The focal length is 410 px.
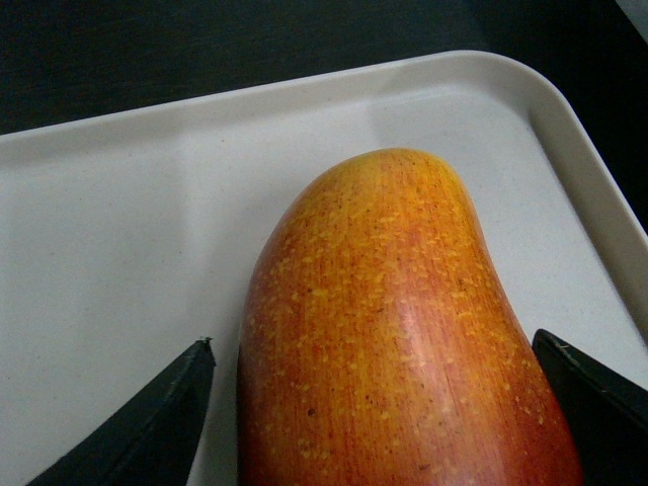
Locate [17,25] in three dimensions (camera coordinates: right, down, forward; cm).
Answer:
(-13.5, -9.7, 17.4)

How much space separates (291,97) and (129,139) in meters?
0.060

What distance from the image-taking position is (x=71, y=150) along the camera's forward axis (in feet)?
0.471

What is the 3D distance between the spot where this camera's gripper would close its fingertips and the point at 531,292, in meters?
0.058

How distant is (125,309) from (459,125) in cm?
12.9

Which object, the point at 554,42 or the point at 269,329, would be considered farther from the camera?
the point at 554,42

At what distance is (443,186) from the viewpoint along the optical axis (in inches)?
3.47

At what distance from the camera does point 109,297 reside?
4.94 inches

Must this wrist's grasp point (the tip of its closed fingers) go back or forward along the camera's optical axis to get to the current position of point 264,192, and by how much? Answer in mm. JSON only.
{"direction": "forward", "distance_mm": 38}

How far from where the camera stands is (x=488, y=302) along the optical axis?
0.245 feet

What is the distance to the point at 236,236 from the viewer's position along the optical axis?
0.132 meters

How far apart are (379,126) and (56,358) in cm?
12.8

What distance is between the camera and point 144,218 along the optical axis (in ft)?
0.444

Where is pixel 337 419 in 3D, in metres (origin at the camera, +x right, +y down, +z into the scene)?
(0.001, 0.026, 0.062)

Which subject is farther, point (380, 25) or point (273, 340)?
point (380, 25)

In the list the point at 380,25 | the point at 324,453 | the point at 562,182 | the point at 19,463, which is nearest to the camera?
the point at 324,453

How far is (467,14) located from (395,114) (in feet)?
0.214

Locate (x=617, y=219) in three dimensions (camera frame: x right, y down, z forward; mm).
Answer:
(88, -10, 125)

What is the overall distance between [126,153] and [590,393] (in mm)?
154

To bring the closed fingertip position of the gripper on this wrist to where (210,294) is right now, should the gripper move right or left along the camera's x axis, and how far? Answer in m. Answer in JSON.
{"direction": "left", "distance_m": 0.046}

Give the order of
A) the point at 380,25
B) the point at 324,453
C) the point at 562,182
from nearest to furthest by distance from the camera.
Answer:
the point at 324,453
the point at 562,182
the point at 380,25

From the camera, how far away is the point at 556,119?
140mm

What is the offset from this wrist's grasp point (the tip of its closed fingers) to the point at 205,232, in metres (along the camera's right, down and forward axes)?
(-0.050, -0.029, 0.033)

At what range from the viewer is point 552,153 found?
0.465 feet

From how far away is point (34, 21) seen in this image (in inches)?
6.90

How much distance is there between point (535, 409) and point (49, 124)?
18.0cm

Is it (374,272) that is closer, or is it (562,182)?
(374,272)
